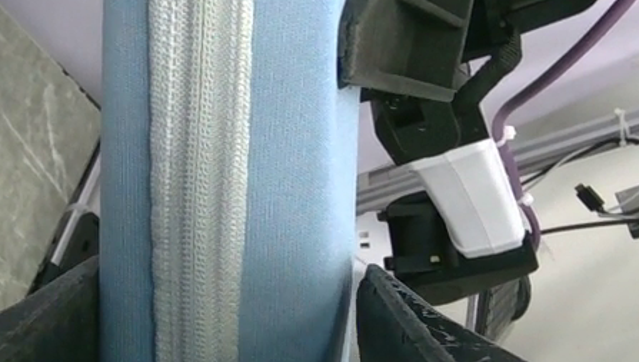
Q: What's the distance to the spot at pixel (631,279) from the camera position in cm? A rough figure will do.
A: 127
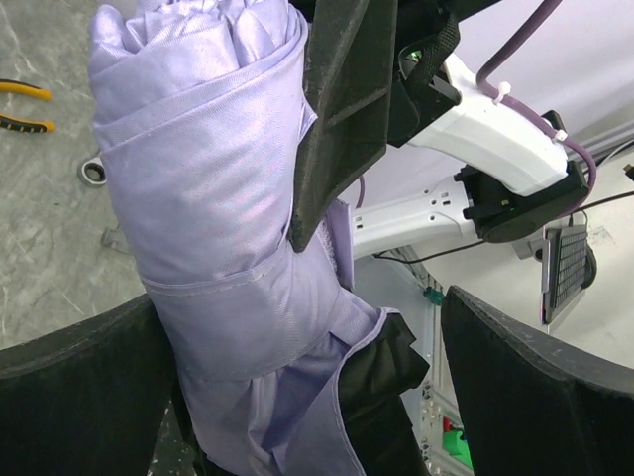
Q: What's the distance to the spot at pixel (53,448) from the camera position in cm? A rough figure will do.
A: 8
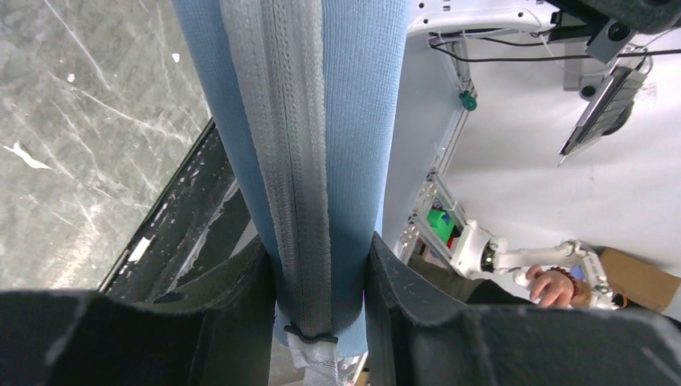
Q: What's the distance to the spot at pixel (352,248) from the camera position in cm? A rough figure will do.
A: 11
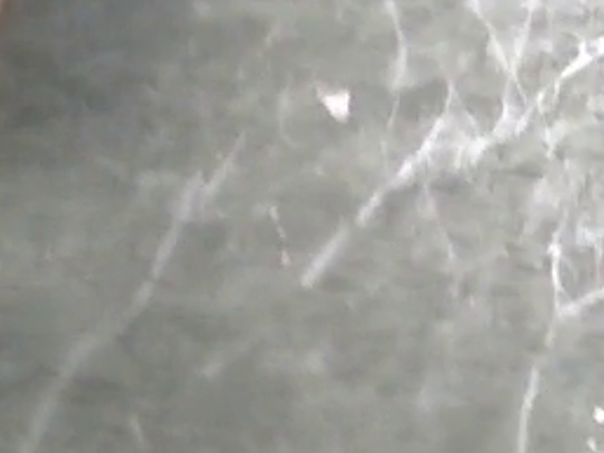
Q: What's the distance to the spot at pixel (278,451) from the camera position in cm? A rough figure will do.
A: 30
